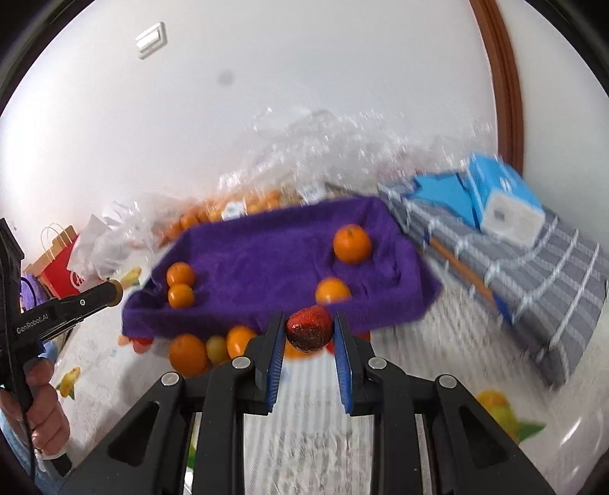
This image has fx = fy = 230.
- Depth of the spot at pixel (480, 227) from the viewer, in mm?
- 222 millimeters
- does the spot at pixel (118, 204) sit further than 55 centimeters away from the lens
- No
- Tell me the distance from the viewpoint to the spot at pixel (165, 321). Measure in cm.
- 20.8 centimeters
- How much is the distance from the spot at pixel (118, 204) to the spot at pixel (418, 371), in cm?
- 50.7 centimeters
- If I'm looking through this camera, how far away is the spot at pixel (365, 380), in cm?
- 7.0 centimeters
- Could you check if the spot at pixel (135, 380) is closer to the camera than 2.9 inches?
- No
